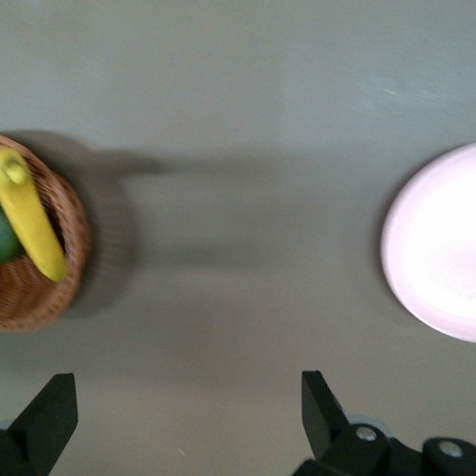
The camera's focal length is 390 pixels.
How should the basket at 69,222 be displaced, using the camera's left/right, up/down and forward/back directions, so that it sits where the pink plate at 460,243 is? Use centimetres.
Answer:
Right by 40.2 centimetres; down by 2.2 centimetres; back by 4.0 centimetres
Seen from the wrist camera, is moving the banana at 26,210 toward the pink plate at 460,243 a move to the right or to the left?
Answer:
Right
